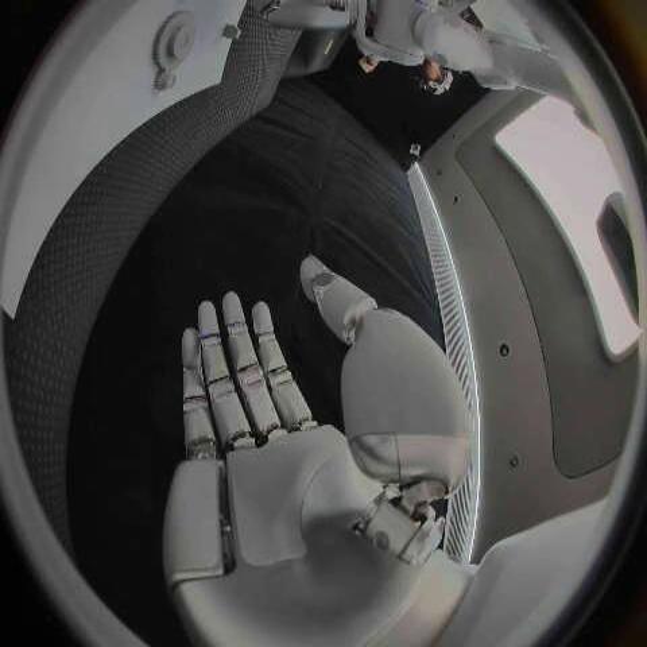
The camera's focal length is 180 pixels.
How far does the camera sit from the point at (170, 182)?
A) 219 millimetres B) 781 millimetres C) 414 millimetres
A
How much distance separates the camera from the point at (196, 161)?
A) 268 millimetres B) 446 millimetres
A
Which is farther from the spot the photo was taken from, the point at (166, 213) or the point at (194, 173)?
A) the point at (166, 213) B) the point at (194, 173)
B
Using depth, how far is the point at (196, 161) from the point at (170, 182)?
A) 86 millimetres B) 46 millimetres
A
distance the point at (194, 173) and the point at (166, 213)
A) 105 millimetres B) 208 millimetres
A
